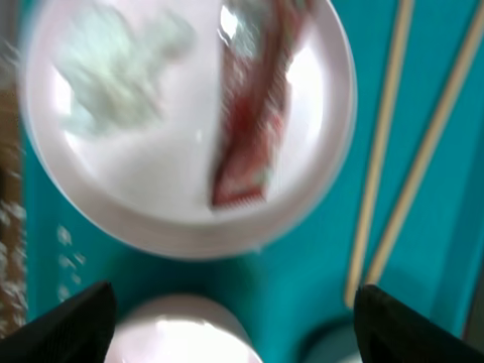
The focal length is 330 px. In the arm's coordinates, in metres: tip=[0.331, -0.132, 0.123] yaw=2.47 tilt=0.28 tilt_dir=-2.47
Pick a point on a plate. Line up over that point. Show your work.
Plate: pixel (129, 175)
Going straight down, the gripper lands at: (224, 206)
Gap right in the image ≈ -0.060 m
Gap up in the image ≈ 0.016 m
Image right, in the arm's axes = (cos(yaw), sin(yaw)) = (cos(2.47), sin(2.47)) = (-0.783, 0.622)
Image up, in the arm's axes = (-sin(yaw), cos(yaw)) = (-0.622, -0.783)
Move = gap right · image right + gap up · image up = -0.060 · (-0.783, 0.622) + 0.016 · (-0.622, -0.783) = (0.037, -0.050) m
Target = tip + move = (0.331, -0.132) + (0.037, -0.050) = (0.368, -0.182) m
Length of the move = √(0.037² + (-0.050)²) = 0.062 m
Lined up already (within 0.02 m)? 0.062 ≥ 0.02, so no
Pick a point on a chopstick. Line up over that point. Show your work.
Chopstick: pixel (402, 34)
Going straight down, the gripper lands at: (224, 206)
Gap right in the image ≈ 0.109 m
Gap up in the image ≈ 0.104 m
Image right, in the arm's axes = (cos(yaw), sin(yaw)) = (cos(2.47), sin(2.47)) = (-0.783, 0.622)
Image up, in the arm's axes = (-sin(yaw), cos(yaw)) = (-0.622, -0.783)
Move = gap right · image right + gap up · image up = 0.109 · (-0.783, 0.622) + 0.104 · (-0.622, -0.783) = (-0.150, -0.014) m
Target = tip + move = (0.331, -0.132) + (-0.150, -0.014) = (0.181, -0.146) m
Length of the move = √((-0.150)² + (-0.014)²) = 0.151 m
Lined up already (within 0.02 m)? 0.151 ≥ 0.02, so no
